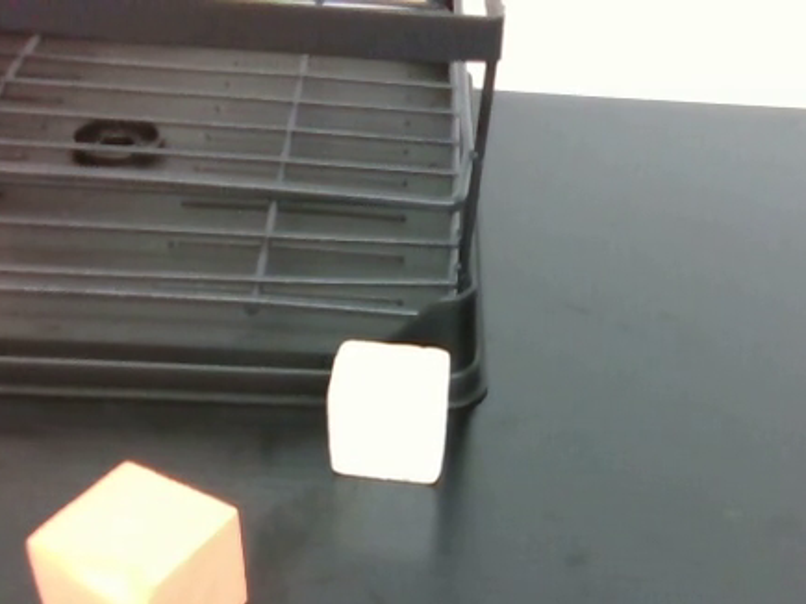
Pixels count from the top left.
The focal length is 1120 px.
- If pixel rows were numbered from the bottom of the photo upward, which of the white block at (x=388, y=390) or the orange block at (x=136, y=566) would sit on a higher-numbered row?
- the white block
- One person says the white block at (x=388, y=390) is left of the orange block at (x=136, y=566) in the camera view; another says right. Which word did the mistaken person use: right or left?
- left
- In this photo, which way should my eyes move to go from the white block at (x=388, y=390) to the orange block at (x=136, y=566), right or left?
- left
- In a NumPy image array indexed as img[row, col] with row 0 at the top, is the row index of the orange block at (x=136, y=566) smaller than that of the white block at (x=388, y=390)?
- no
